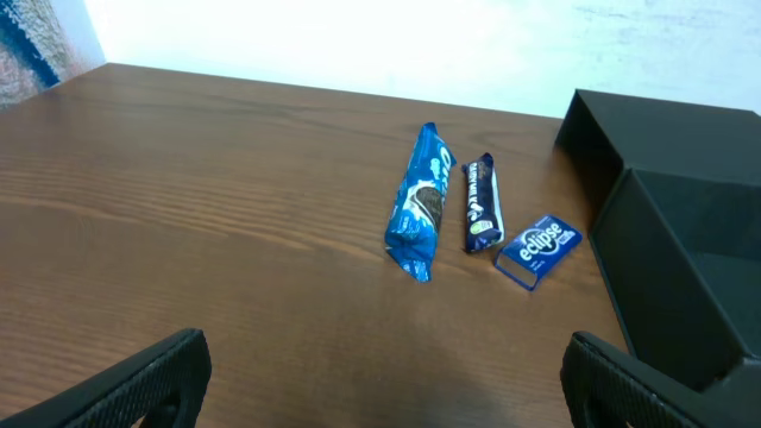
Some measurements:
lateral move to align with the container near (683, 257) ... 18.8 centimetres to the right
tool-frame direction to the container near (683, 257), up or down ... down
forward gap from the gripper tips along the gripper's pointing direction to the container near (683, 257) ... 13.3 centimetres
